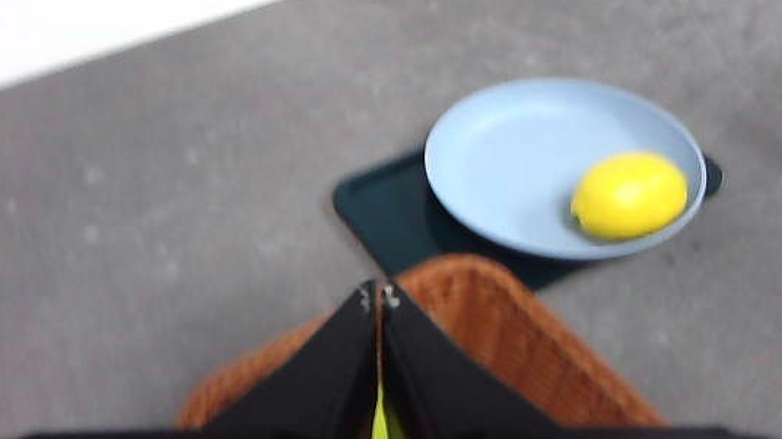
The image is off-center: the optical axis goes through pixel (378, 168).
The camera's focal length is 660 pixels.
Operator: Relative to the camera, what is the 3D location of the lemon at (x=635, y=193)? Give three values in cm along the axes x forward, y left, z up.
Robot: (43.6, -16.8, -1.6)
